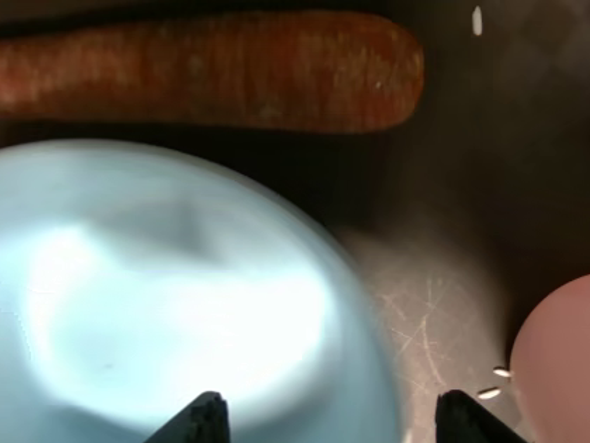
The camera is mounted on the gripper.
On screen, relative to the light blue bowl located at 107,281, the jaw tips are lower.
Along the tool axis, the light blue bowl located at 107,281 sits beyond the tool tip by 4.0 centimeters.
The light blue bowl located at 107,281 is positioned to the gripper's left.
